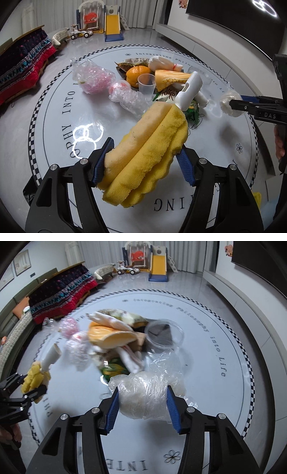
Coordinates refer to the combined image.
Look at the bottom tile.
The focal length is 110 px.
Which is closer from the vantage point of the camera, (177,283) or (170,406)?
(170,406)

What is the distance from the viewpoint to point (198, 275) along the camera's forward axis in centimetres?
218.3

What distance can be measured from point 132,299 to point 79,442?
50.4cm

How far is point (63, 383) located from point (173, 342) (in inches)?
12.12

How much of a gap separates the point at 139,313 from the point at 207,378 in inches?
11.31

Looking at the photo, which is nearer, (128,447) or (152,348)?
(128,447)

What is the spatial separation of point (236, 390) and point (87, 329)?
1.538 feet

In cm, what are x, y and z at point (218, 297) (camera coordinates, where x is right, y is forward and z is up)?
(130.6, 134.6, 112.5)

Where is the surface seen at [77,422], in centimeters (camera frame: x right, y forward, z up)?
(-4.9, 6.3, -4.6)

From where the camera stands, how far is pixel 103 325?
0.207 m

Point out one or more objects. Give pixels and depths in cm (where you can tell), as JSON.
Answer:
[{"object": "crumpled clear plastic bag", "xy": [143, 399]}, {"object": "round table", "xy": [206, 384], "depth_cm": 20.9}]

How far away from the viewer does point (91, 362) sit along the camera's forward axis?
0.254 m

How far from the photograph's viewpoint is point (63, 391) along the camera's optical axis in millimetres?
215

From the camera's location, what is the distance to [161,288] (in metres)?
1.436

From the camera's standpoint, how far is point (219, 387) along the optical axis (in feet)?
0.661

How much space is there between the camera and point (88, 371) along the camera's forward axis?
0.242 m

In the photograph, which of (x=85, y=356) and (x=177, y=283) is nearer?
(x=85, y=356)

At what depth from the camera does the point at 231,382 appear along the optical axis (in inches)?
8.00
